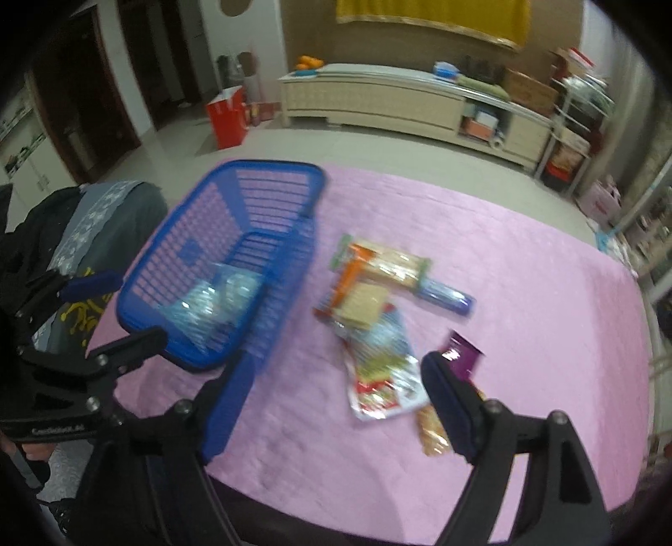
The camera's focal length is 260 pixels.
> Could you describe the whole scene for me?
In a home-like room with a pale shiny floor, a pink-covered table holds a blue basket with clear crinkly packaging inside and several packets lying beside it. Dark mechanical gripper arms come in from the left and the bottom. Behind the table are a long pale cabinet, a red bag on the floor, a yellow cloth hanging on the wall and a cluttered shelf rack.
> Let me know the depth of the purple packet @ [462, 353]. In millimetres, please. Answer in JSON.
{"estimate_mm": 289}
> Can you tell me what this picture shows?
A blue plastic basket and a scatter of colourful packets sit on a pink-covered table, with black gripper parts reaching in from the edges.
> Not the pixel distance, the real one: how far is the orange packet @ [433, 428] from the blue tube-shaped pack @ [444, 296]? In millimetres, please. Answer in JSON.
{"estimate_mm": 166}
